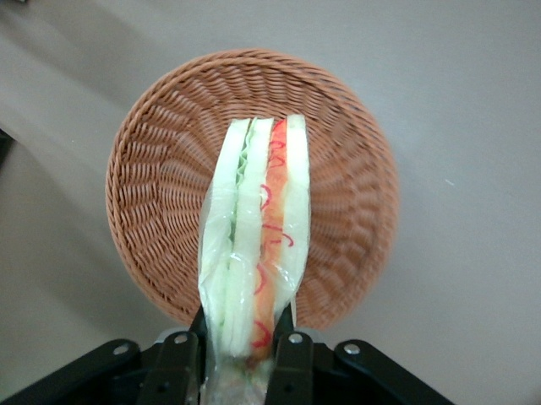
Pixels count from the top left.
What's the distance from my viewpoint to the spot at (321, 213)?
35.2 centimeters
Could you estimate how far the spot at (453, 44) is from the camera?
31.9 centimeters
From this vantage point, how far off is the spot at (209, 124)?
35.4 centimeters
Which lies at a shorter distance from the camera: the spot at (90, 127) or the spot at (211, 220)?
the spot at (211, 220)
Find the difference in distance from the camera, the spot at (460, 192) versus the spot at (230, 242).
19.4 centimeters
